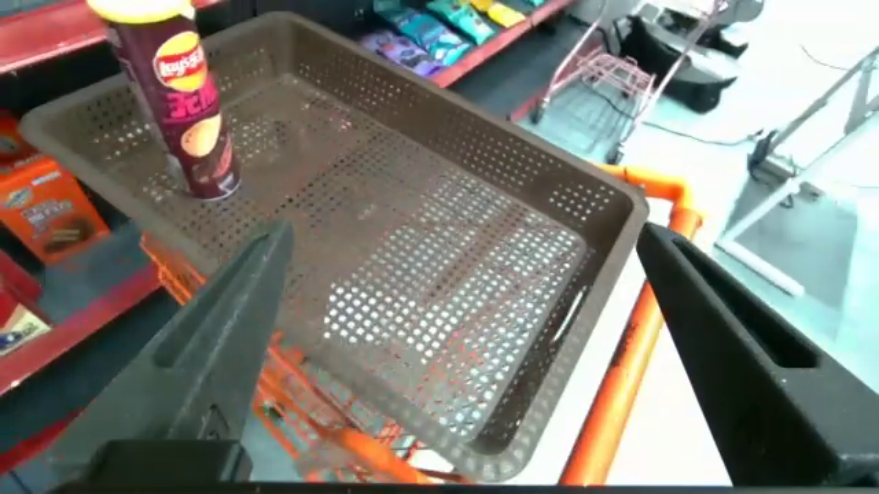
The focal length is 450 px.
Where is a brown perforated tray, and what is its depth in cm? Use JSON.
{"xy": [412, 165], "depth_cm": 52.9}
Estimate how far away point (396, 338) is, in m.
0.408
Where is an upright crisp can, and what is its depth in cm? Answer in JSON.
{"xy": [179, 103], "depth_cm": 36.0}
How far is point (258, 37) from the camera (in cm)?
53.9
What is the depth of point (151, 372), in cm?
7.3
